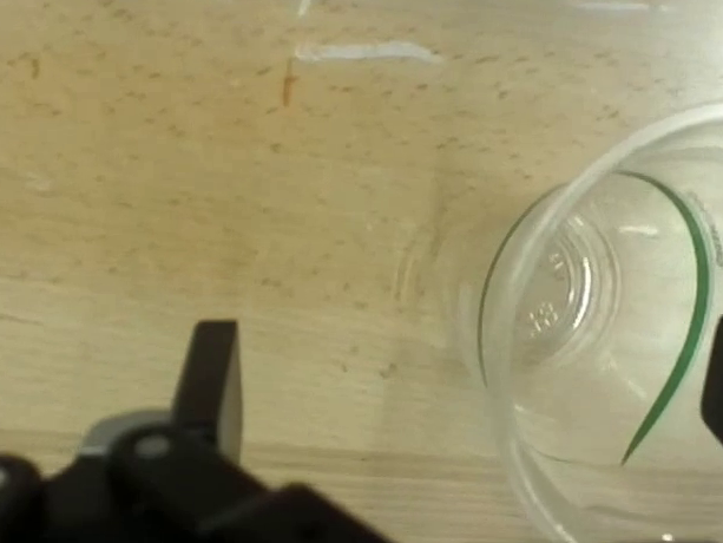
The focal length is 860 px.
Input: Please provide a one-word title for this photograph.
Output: Transparency
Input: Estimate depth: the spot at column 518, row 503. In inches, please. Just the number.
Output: 10.7
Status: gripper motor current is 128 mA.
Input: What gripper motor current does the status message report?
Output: The status message reports a gripper motor current of 128 mA.
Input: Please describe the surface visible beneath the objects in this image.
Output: The surface is light-coloured and has a wood-grain appearance.
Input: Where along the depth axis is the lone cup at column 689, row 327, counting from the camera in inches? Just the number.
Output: 10.9
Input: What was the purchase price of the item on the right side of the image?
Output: The photo cannot show that.
